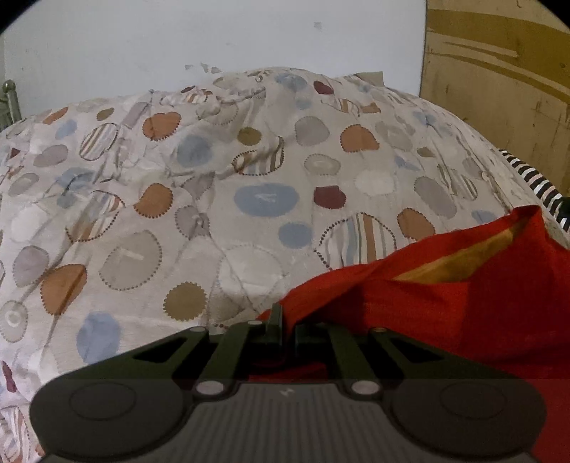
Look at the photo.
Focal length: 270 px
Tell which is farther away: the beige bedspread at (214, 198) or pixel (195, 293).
beige bedspread at (214, 198)
